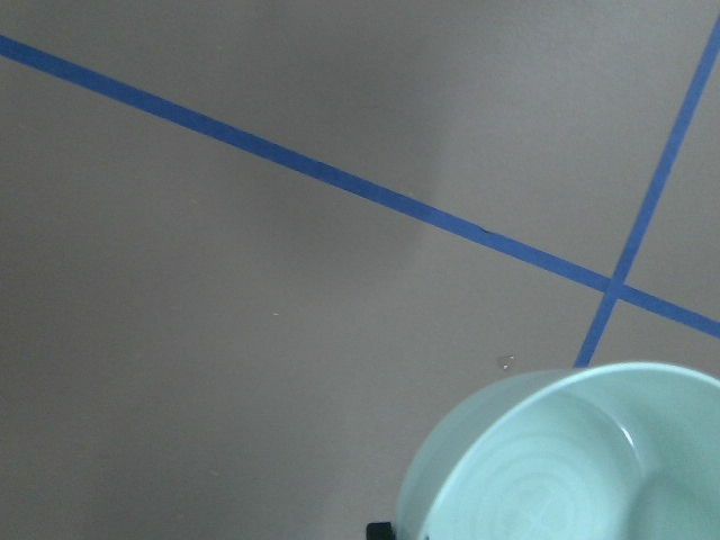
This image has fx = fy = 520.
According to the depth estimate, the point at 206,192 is 302 millimetres from the camera.
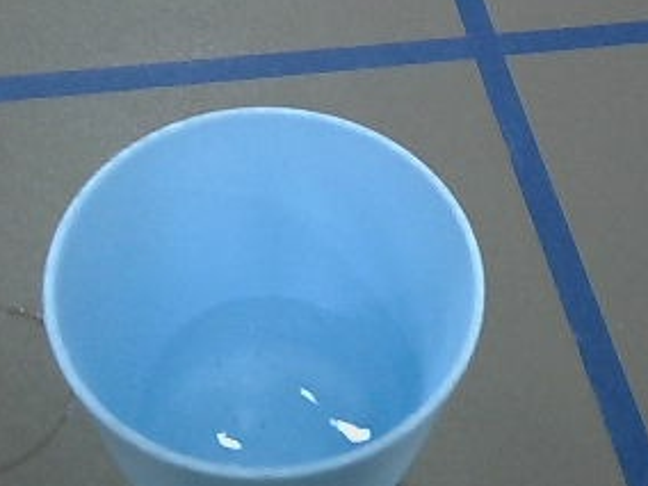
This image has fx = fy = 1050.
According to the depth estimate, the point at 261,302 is 253 millimetres from the camera.
